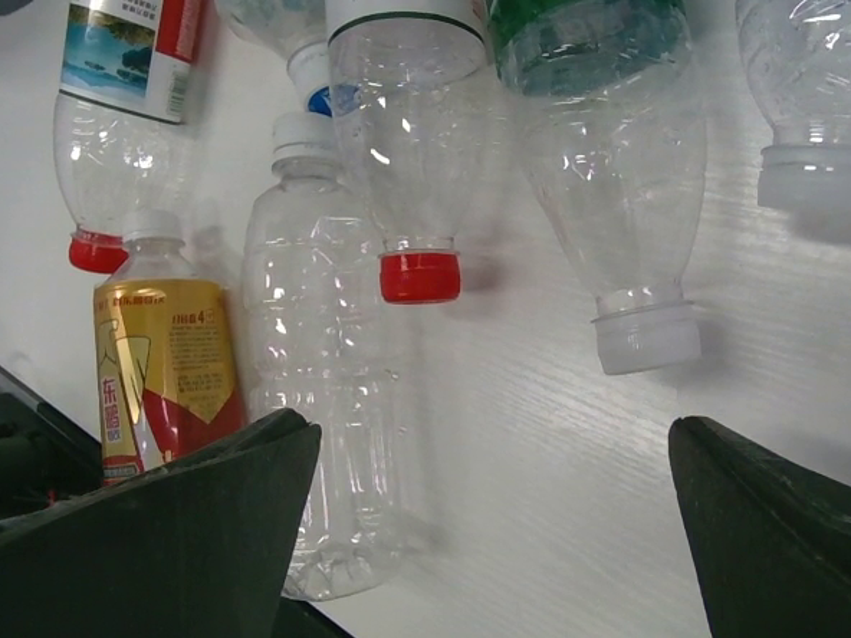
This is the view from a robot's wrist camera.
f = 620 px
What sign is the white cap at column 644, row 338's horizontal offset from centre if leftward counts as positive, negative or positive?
negative
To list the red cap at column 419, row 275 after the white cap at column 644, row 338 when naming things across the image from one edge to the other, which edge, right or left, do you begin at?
right
